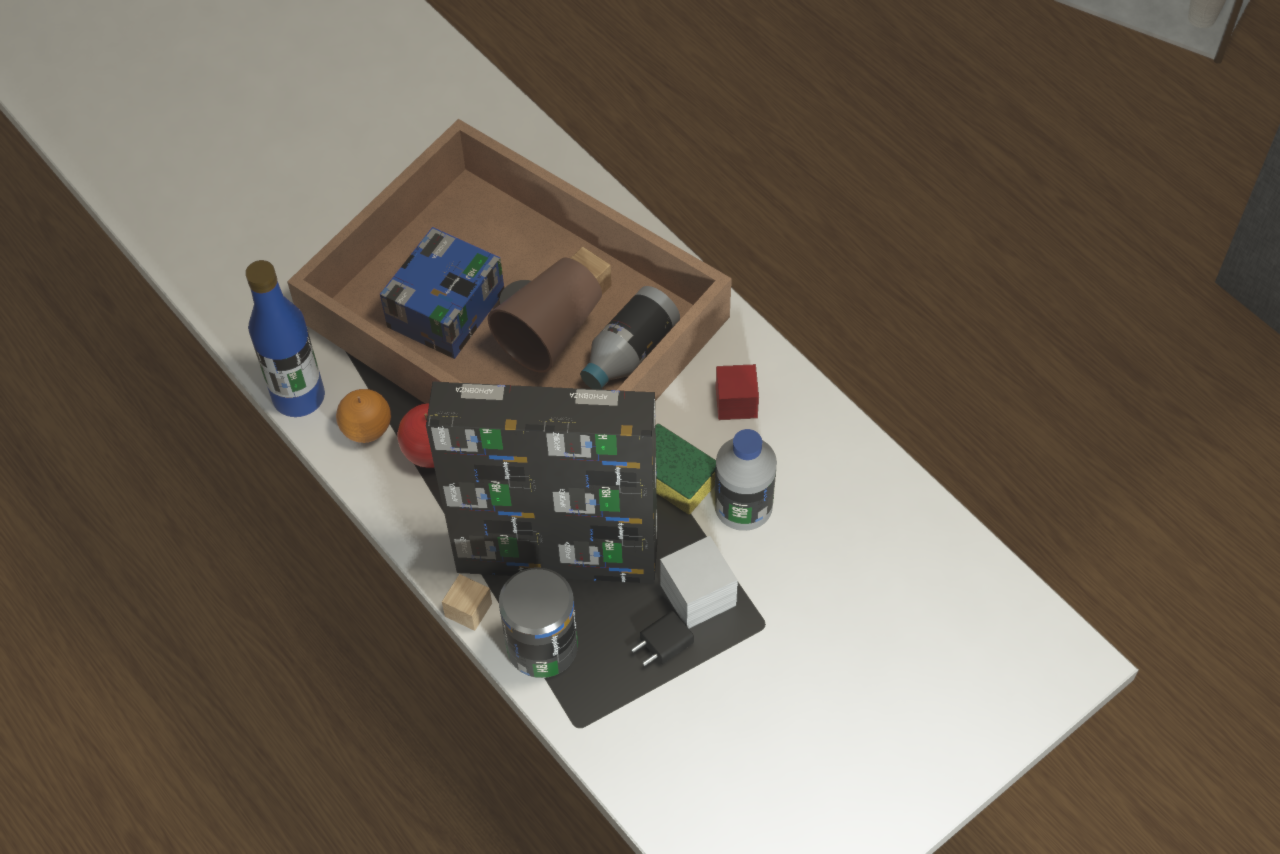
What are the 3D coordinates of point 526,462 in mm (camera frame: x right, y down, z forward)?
(-108, 34, 1773)

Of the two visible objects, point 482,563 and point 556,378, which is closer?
point 482,563

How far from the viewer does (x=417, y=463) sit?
2.019 meters

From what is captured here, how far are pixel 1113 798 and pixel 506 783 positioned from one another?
2.902 feet

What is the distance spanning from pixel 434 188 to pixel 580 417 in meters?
0.605

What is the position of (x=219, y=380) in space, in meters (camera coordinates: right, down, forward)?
(-0.705, -0.078, 3.117)

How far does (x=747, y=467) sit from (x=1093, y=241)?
1.537 m

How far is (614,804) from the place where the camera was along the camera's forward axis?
1.839 meters

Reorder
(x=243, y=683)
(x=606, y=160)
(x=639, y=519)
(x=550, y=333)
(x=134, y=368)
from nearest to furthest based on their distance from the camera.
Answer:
(x=639, y=519) < (x=550, y=333) < (x=243, y=683) < (x=134, y=368) < (x=606, y=160)

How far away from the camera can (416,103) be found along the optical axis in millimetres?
2334

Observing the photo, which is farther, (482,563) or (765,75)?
(765,75)

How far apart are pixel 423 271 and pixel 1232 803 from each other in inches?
56.89

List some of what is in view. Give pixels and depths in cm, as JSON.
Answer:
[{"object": "plug", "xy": [665, 638], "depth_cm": 191.1}, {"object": "cube", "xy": [737, 392], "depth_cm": 204.3}]

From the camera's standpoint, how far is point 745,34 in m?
3.519

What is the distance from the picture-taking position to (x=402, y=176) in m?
2.173

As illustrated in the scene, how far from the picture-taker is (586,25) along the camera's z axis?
3537 millimetres

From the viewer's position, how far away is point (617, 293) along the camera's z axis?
85.31 inches

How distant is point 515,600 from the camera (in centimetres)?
183.7
